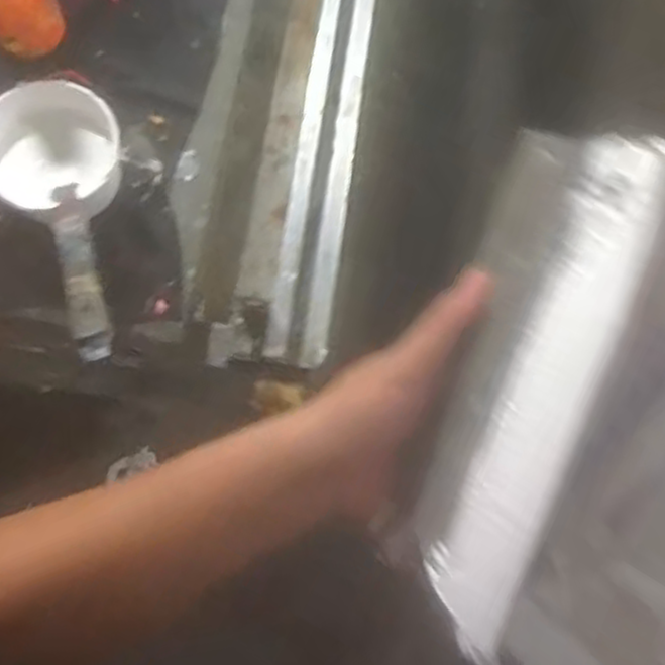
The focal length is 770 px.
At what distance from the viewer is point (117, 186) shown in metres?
0.699

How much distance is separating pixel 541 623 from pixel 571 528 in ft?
0.170

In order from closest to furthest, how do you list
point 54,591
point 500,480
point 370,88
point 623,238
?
point 623,238, point 500,480, point 54,591, point 370,88

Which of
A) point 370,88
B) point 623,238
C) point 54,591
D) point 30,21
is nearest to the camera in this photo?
point 623,238

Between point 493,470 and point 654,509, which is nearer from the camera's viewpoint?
point 493,470

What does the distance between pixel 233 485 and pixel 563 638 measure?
0.192 metres

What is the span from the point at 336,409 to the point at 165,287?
31.9 cm

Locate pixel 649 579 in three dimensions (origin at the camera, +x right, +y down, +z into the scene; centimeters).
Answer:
(16.3, 12.4, 41.5)

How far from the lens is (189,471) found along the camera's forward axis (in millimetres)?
425

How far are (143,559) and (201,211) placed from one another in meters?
0.374

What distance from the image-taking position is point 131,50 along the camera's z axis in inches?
29.44

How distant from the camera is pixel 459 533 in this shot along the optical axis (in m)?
0.373

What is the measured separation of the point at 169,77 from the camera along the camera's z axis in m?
0.745

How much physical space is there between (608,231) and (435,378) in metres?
0.134

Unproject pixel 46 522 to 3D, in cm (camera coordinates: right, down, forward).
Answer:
(-14.6, 9.4, 41.9)

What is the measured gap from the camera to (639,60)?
178.8cm

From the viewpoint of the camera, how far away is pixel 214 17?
757 mm

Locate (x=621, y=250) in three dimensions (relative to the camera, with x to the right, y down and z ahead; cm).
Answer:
(12.0, -3.5, 31.5)

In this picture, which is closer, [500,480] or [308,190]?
[500,480]

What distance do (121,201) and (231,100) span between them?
0.492 ft

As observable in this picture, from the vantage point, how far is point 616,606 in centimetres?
42.1

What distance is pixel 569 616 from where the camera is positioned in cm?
43.2

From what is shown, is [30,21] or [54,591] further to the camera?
[30,21]
